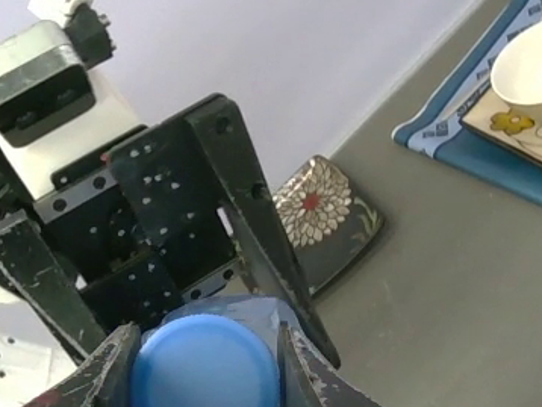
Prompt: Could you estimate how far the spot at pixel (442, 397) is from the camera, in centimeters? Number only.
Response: 57.6

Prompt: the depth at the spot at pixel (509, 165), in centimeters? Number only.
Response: 67.4

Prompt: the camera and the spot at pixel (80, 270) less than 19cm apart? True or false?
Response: False.

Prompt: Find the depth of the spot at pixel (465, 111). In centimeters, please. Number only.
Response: 75.0

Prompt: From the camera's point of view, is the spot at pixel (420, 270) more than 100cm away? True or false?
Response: False.

